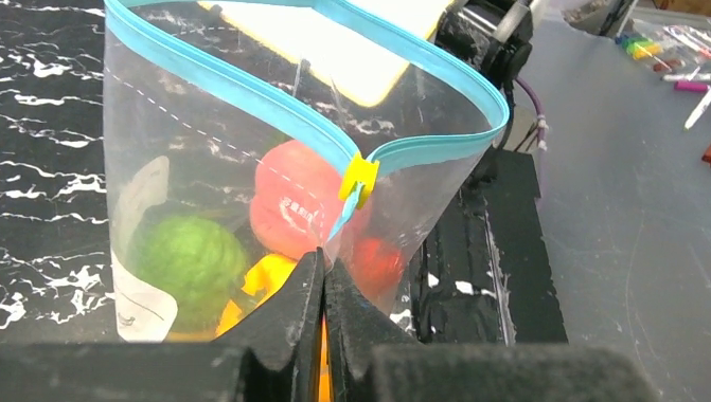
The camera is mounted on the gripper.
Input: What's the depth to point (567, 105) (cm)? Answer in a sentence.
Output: Along the camera's viewing axis, point (567, 105) is 59.9 cm out.
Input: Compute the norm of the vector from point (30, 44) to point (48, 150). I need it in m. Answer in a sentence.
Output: The distance of point (30, 44) from point (48, 150) is about 0.187 m.
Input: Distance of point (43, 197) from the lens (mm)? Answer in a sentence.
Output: Point (43, 197) lies at roughly 403 mm from the camera.
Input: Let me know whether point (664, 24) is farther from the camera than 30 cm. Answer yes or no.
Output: Yes.
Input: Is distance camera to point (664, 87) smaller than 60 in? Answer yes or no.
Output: Yes.
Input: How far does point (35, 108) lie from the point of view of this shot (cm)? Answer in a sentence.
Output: In camera coordinates, point (35, 108) has a depth of 46.8 cm.
